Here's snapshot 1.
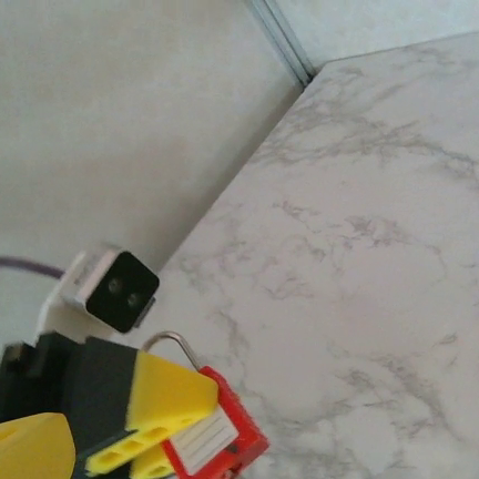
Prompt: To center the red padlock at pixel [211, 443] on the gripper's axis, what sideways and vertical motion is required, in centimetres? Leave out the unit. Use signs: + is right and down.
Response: [-3.4, 7.5]

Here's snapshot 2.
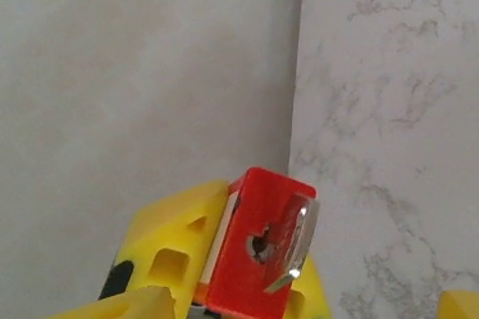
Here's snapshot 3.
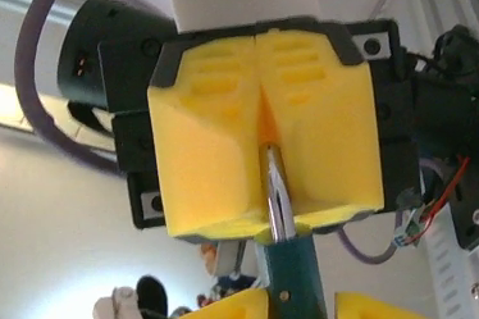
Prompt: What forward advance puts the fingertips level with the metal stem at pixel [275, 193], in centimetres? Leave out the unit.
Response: 0.5

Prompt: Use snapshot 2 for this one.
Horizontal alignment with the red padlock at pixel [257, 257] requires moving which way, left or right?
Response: left

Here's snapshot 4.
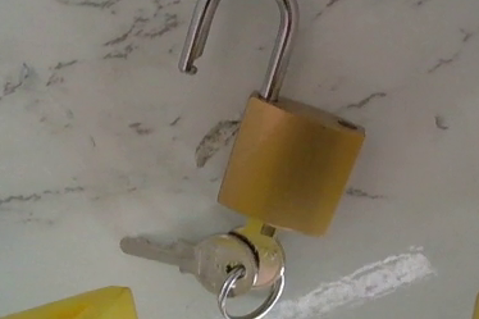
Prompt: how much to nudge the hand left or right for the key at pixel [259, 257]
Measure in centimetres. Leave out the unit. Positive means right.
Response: -1.0

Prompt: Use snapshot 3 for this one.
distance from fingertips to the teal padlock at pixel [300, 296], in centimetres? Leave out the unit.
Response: 1.3

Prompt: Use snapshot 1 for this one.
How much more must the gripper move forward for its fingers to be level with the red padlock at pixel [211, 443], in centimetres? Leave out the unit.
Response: 7.0

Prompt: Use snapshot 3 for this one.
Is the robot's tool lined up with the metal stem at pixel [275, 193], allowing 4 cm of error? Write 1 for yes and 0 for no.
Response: 1

